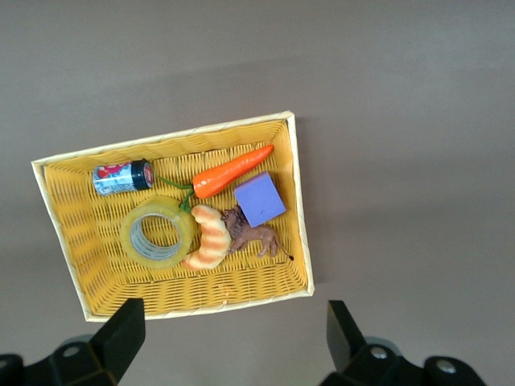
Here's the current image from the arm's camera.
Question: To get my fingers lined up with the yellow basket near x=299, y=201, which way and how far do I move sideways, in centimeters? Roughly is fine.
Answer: 7 cm right

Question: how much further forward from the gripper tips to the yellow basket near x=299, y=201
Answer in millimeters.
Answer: 304 mm

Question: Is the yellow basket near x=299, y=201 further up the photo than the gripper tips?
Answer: yes

